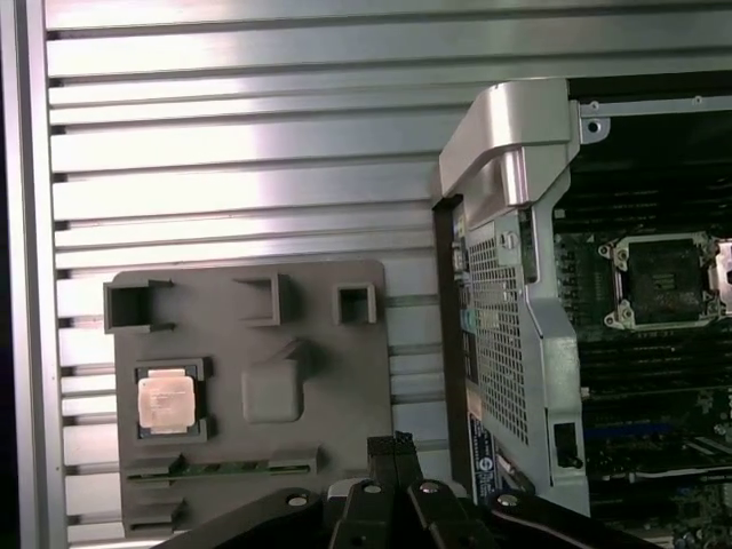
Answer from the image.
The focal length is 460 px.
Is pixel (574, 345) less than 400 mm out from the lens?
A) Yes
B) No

A) Yes

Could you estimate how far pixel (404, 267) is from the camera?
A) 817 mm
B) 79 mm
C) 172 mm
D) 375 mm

D) 375 mm

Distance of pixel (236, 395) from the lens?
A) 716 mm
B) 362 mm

B) 362 mm

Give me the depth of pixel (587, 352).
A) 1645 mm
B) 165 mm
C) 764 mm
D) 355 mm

D) 355 mm

